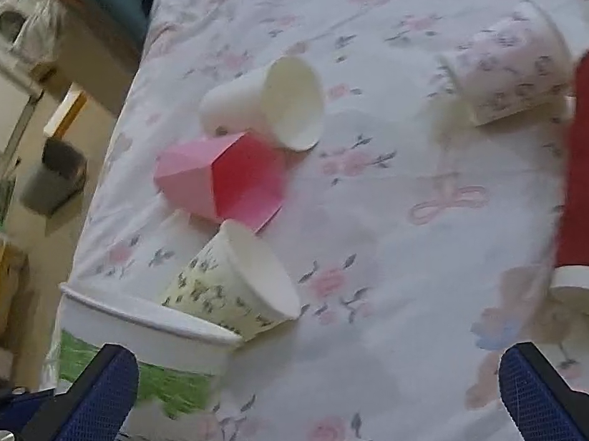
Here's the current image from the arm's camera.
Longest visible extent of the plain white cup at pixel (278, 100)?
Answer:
Approximately 89 millimeters.
